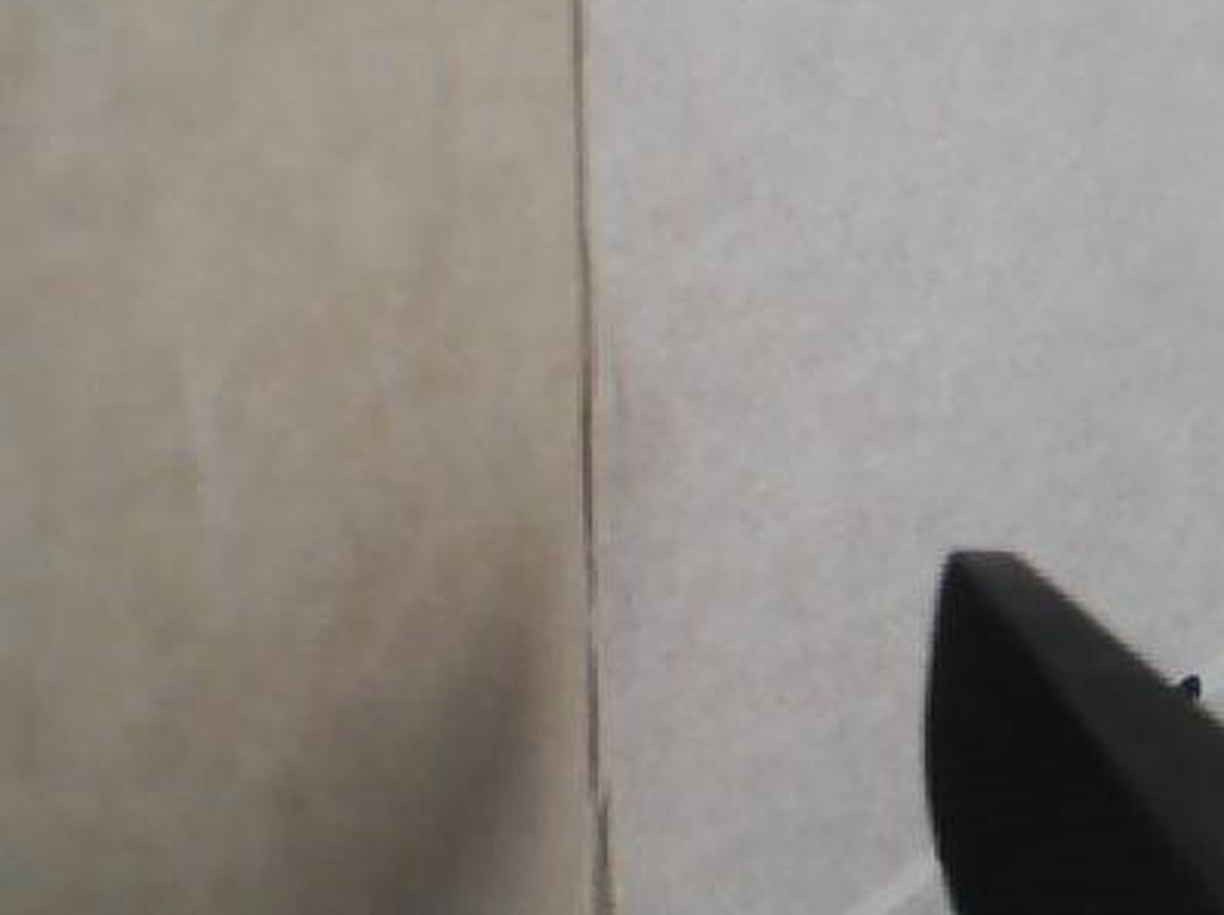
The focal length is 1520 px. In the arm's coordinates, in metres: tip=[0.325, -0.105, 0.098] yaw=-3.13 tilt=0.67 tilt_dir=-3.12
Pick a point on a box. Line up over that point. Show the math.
Box: at (223, 226)
Where the gripper would land: (397, 527)
Error right in the picture ≈ -0.013 m
Error up in the picture ≈ 0.032 m
Picture right, in the arm's axes = (cos(yaw), sin(yaw)) = (cos(-3.13), sin(-3.13)) = (-1.000, -0.012)
Picture up, in the arm's axes = (-sin(yaw), cos(yaw)) = (0.012, -1.000)
Move = error right * picture right + error up * picture up = -0.013 * (-1.000, -0.012) + 0.032 * (0.012, -1.000) = (0.013, -0.032) m
Goal = tip + move = (0.325, -0.105) + (0.013, -0.032) = (0.338, -0.137) m
Distance to move = sqrt(0.013^2 + (-0.032)^2) = 0.035 m
Lined up before the move (within 0.02 m)? 0.035 >= 0.02, so no
